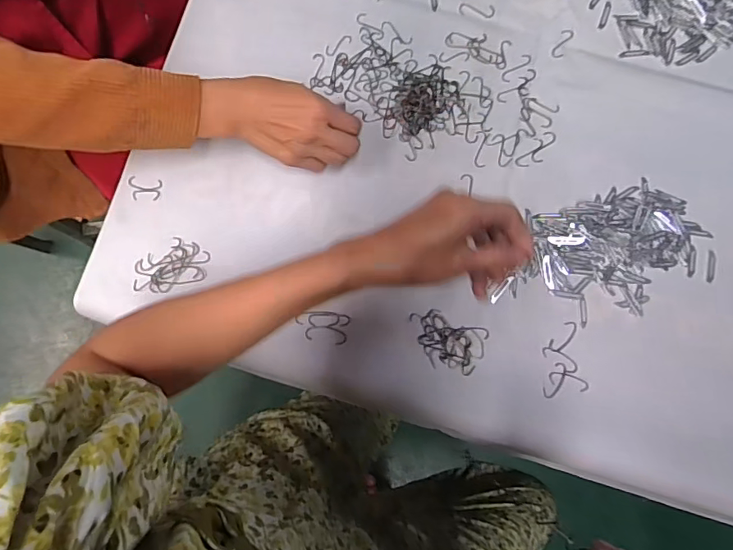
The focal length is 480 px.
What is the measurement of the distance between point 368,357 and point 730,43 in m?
0.509

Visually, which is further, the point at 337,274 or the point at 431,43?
the point at 431,43

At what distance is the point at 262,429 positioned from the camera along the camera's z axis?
0.564 meters

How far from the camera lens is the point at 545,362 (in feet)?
1.578

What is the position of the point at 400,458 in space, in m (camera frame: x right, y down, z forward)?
(0.085, 0.467, 1.230)

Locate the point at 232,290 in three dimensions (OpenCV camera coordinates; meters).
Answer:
(-0.092, 0.011, 0.328)

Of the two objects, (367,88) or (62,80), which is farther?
(367,88)

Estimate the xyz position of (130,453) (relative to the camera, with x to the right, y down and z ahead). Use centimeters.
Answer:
(-10.0, 7.6, 20.3)

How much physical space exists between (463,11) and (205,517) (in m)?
0.536

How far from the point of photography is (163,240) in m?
0.487

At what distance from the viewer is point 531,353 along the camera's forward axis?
1.581 feet

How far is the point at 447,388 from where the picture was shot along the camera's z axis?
0.473 metres

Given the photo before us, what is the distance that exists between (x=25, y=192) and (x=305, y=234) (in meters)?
0.398

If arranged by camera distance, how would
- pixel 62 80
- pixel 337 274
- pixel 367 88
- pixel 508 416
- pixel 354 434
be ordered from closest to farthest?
1. pixel 337 274
2. pixel 62 80
3. pixel 508 416
4. pixel 367 88
5. pixel 354 434

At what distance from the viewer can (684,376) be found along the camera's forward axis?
1.635 ft

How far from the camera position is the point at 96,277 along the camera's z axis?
18.87 inches

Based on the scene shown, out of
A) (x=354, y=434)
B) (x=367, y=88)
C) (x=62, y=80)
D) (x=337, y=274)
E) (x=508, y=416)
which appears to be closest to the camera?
(x=337, y=274)

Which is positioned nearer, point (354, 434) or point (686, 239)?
point (686, 239)

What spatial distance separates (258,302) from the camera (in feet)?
1.067

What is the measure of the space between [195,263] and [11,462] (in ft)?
1.094

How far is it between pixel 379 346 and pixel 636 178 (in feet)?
1.058

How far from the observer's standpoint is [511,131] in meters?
0.515

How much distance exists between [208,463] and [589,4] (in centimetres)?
63.9
